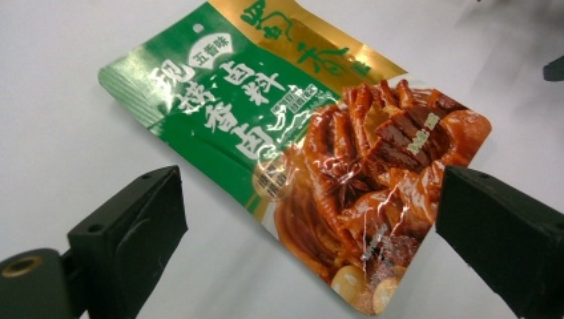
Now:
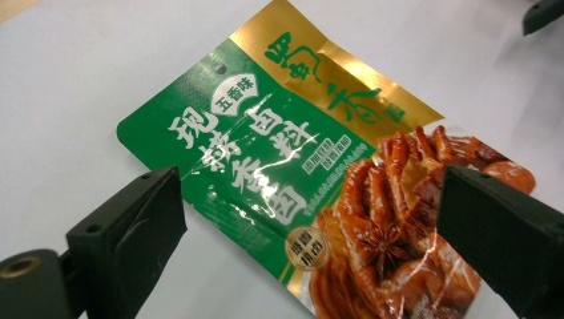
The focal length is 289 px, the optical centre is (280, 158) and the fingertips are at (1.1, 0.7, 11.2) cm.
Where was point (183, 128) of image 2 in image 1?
[162, 78]
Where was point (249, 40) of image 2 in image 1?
[226, 4]
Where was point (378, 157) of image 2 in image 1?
[342, 103]
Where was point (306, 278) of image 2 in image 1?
[271, 208]
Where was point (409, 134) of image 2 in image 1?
[373, 86]
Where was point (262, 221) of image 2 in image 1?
[231, 156]
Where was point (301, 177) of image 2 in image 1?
[269, 119]
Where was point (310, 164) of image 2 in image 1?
[278, 108]
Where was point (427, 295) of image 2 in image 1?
[386, 224]
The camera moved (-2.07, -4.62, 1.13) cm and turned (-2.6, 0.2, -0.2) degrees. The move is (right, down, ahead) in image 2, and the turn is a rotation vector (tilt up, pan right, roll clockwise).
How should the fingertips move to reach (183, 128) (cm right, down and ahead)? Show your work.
Match in image 1: (162, 78)
Lens distortion: small
Without the rotation = (162, 78) rotated by (2.6, -0.2, 0.2) degrees = (159, 63)
Parallax in y = 63 - 128 = -65 px
Pixels from centre = 63 - 158 = -95 px
Depth = (focal length · move down - pixels from centre · move ahead) / parallax = (289 · (-4.62) - (-95) · 1.13) / (-65) = (-1335.18 - (-107.35)) / (-65) = -1227.83 / (-65) = 18.9 cm
Right of the camera = (x - centre x) · depth / focal length = (183 - 280) · 18.9 / 289 = -6.3 cm
Down from the camera = (y - centre y) · depth / focal length = (128 - 158) · 18.9 / 289 = -2.0 cm
Offset = (right, down, depth) - fingertips = (-6.3, -2.0, 18.9) - (1.1, 0.7, 11.2) = (-7.4, -2.7, 7.7) cm
Between the fingers? no
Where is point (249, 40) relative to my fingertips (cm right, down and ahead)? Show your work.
Match in image 1: (226, 4)
Lens distortion: small
Without the rotation = (226, 4) rotated by (2.6, -0.2, 0.2) degrees = (224, -14)
Parallax in y = -14 - 40 = -54 px
Pixels from centre = -14 - 158 = -172 px
Depth = (focal length · move down - pixels from centre · move ahead) / parallax = (289 · (-4.62) - (-172) · 1.13) / (-54) = (-1335.18 - (-194.36)) / (-54) = -1140.82 / (-54) = 21.1 cm
Right of the camera = (x - centre x) · depth / focal length = (249 - 280) · 21.1 / 289 = -2.3 cm
Down from the camera = (y - centre y) · depth / focal length = (40 - 158) · 21.1 / 289 = -8.6 cm
Offset = (right, down, depth) - fingertips = (-2.3, -8.6, 21.1) - (1.1, 0.7, 11.2) = (-3.4, -9.3, 9.9) cm
Between the fingers? no
